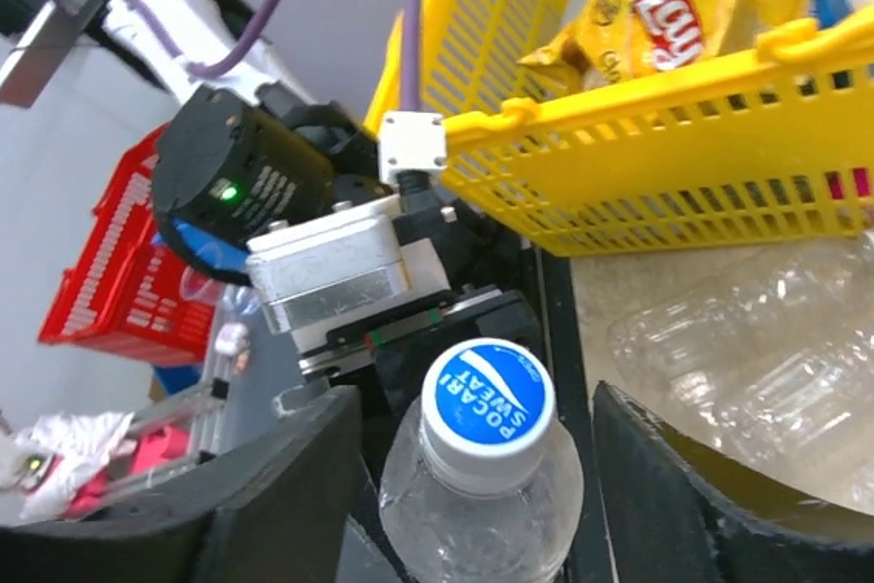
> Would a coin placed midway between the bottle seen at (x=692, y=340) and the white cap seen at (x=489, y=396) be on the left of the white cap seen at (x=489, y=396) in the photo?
No.
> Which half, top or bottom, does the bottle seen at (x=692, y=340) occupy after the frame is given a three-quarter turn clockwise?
Top.
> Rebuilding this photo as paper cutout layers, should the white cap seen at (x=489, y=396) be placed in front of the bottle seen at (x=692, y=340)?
Yes.
